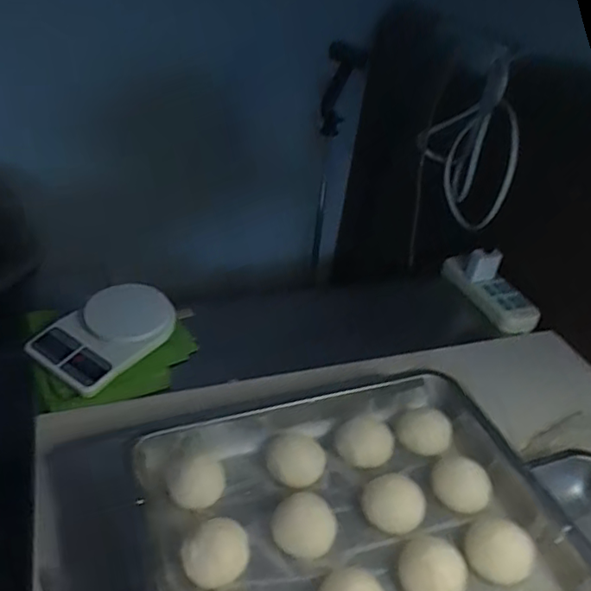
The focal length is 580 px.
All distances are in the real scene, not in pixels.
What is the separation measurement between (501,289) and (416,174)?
337mm

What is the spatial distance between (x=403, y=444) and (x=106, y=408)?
374mm

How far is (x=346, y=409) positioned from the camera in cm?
69.5

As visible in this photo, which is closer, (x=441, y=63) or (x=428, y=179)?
(x=441, y=63)

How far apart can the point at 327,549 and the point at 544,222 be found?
0.702 m

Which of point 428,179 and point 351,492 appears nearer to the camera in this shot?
point 351,492

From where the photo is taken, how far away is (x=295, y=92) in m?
1.127

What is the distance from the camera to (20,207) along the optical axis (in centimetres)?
116.8

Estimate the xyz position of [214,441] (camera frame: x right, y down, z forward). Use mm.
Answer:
(-88, 160, 635)

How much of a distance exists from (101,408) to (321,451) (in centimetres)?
29.7

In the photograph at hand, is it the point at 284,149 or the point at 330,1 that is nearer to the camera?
the point at 330,1

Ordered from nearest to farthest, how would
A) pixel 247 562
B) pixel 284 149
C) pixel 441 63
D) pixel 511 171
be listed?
pixel 247 562
pixel 511 171
pixel 441 63
pixel 284 149

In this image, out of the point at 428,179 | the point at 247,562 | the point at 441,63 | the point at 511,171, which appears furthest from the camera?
the point at 428,179

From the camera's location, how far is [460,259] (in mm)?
1099

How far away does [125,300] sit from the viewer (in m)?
0.878

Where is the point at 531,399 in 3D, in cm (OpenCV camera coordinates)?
(33.9, 14.9, 83.5)

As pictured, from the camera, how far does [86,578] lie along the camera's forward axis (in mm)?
562

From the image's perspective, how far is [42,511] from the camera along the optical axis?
61.9 cm

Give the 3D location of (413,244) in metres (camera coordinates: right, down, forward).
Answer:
(0.260, -0.111, 1.283)

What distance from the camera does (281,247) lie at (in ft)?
6.273

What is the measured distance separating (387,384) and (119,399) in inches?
14.25

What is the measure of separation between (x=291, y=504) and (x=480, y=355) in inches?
18.66

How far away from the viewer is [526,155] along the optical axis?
982mm
